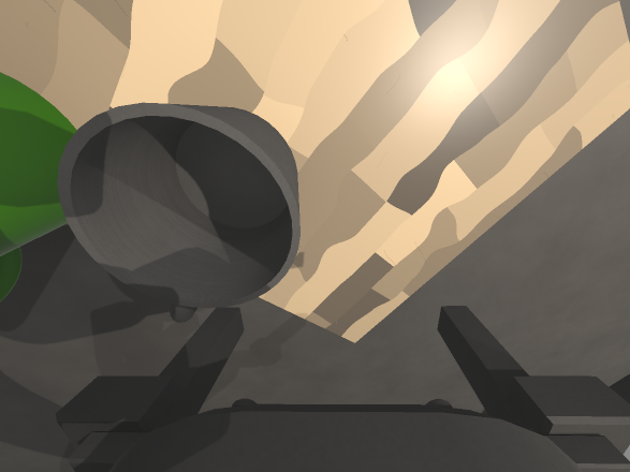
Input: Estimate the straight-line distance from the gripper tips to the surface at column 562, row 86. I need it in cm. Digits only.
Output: 20.0
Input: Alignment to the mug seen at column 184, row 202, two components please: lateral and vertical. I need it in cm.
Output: left by 9.4; up by 4.0
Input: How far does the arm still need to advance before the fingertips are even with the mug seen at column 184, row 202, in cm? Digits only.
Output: 5.8
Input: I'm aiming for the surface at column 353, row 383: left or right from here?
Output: right
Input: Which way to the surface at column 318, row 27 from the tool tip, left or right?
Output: left
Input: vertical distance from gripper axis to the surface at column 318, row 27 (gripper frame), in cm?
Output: up by 12.6
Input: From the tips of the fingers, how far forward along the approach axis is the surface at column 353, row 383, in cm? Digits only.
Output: 13.1
